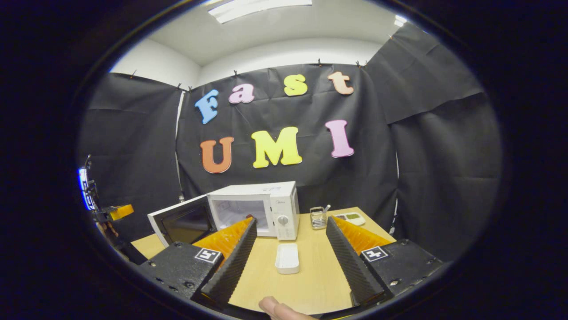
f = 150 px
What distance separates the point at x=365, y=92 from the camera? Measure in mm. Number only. 921
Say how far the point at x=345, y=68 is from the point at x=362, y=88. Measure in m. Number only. 0.303
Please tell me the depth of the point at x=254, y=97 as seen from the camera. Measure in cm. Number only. 107.1
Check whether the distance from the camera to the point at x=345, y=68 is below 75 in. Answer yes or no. yes
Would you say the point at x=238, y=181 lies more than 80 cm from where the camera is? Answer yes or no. yes
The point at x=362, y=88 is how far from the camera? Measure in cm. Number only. 91.7
